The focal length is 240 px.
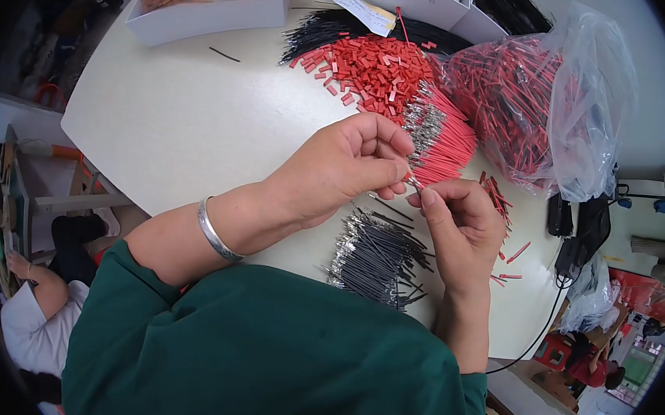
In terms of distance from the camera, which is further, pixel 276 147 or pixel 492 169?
pixel 492 169

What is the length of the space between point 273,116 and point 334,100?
7.3cm

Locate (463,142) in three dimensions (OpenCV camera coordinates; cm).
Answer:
(15.9, -7.8, 25.1)

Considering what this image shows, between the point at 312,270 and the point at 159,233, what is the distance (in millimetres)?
173

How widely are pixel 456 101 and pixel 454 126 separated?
40mm

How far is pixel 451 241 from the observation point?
0.181m

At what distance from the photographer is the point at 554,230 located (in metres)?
0.303

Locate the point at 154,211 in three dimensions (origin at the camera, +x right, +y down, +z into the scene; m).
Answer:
(-0.224, 0.008, 0.237)

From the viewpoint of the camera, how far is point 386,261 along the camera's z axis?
25.4 cm

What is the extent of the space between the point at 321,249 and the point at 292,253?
34 millimetres

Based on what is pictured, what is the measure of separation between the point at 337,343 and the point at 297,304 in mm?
47

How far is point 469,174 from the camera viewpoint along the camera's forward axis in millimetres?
279

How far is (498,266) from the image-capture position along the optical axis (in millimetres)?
302

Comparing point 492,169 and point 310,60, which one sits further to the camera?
point 492,169

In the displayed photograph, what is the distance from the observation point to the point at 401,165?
0.656 feet

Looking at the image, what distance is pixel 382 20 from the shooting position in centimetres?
23.8

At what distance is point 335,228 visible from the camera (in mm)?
271

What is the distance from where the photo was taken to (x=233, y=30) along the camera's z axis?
0.229 meters

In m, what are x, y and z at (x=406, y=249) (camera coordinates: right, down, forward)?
(0.086, 0.049, 0.266)

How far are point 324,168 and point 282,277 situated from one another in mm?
113
